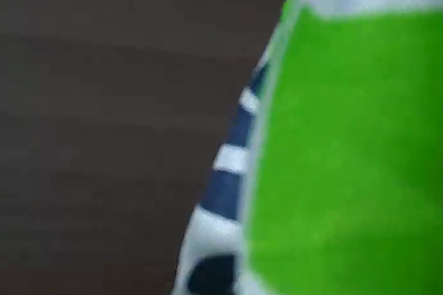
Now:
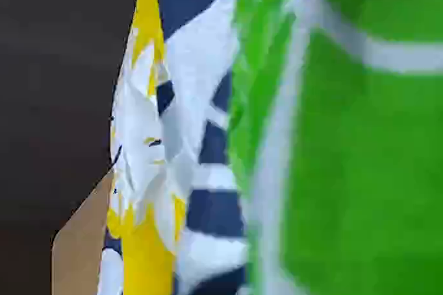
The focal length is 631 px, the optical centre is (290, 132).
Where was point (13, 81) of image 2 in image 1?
[173, 161]
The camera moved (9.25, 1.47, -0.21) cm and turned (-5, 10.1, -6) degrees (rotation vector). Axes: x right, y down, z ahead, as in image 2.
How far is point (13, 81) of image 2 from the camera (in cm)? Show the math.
Match in image 1: (173, 161)
Lens distortion: too large to triangulate
Depth ~ 127.6 cm
